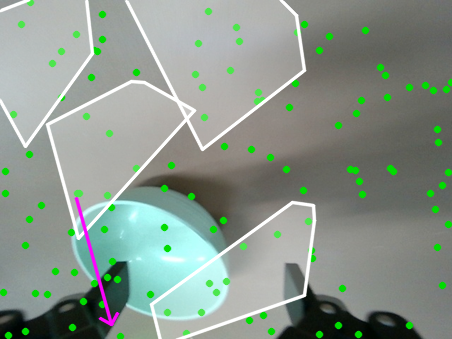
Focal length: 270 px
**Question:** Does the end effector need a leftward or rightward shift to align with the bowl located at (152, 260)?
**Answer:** left

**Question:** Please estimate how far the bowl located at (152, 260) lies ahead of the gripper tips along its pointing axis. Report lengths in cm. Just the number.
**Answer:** 10

